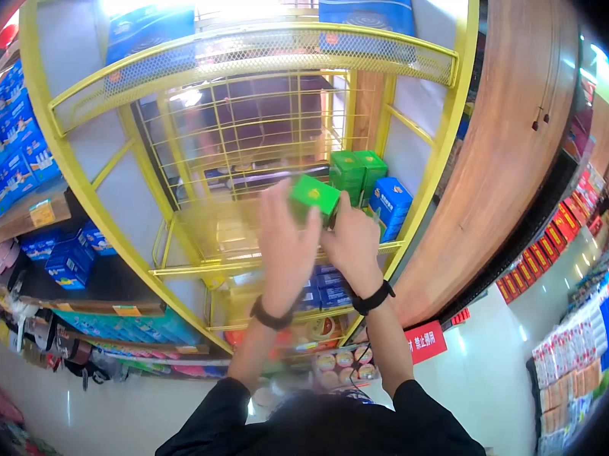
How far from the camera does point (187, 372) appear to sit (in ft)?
3.419

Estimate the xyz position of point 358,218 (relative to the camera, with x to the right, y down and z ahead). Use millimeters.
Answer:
(84, -15, 356)

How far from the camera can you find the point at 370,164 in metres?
0.424

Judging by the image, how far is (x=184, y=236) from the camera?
0.529m

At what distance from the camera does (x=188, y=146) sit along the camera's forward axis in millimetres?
544

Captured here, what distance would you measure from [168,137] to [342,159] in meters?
0.428

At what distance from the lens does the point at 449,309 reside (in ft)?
3.139

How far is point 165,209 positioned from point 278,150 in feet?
1.052

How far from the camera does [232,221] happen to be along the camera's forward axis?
902mm

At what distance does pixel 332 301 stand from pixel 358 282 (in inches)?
11.97

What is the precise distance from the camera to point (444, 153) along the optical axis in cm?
26.4

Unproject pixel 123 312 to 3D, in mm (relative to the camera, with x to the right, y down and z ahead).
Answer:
(-465, 224, 440)

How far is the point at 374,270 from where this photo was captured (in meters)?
0.343

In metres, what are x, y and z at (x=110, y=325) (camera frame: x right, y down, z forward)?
(-0.664, 0.347, 0.547)

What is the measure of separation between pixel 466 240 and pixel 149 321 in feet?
3.049

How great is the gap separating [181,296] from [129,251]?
22.8 centimetres

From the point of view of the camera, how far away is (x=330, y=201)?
35.2cm
